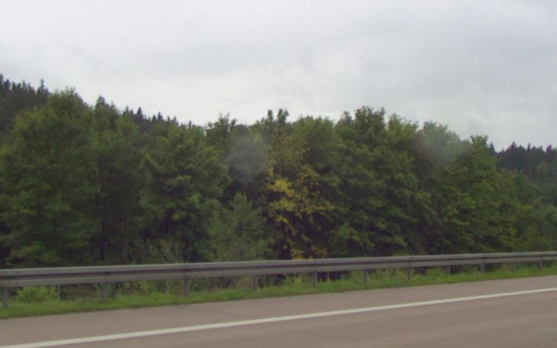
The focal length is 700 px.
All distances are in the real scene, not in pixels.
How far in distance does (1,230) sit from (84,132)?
1352cm

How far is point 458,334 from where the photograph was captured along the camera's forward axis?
10.1 m

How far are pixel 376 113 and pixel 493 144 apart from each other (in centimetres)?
1627

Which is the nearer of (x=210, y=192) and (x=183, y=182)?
(x=183, y=182)

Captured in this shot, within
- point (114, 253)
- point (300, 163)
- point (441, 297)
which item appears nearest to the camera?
point (441, 297)

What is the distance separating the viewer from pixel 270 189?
187 ft

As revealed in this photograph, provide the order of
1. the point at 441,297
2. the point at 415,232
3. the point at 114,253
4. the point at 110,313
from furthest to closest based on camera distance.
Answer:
the point at 415,232 > the point at 114,253 > the point at 441,297 > the point at 110,313

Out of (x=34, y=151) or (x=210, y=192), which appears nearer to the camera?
(x=34, y=151)

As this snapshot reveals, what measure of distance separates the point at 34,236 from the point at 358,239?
29927 mm

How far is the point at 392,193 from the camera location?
6994 centimetres

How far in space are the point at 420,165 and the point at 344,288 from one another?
51.7m

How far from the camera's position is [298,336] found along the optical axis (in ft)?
31.2

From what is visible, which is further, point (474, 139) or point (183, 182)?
point (474, 139)

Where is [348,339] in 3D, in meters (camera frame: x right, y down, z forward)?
(0.95, 2.15, 9.41)

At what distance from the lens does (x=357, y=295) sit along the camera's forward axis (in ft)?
51.4

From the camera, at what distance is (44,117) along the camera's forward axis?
4236cm

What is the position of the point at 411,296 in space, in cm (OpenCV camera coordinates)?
(291, 261, 1545)

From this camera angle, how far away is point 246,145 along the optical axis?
5335cm

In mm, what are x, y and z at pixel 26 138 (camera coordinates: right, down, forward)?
(-15561, -2142, 42477)

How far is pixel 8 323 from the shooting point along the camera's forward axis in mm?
10438

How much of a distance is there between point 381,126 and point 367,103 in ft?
9.50

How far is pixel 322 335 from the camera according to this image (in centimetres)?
973

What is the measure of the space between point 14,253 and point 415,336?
1556 inches
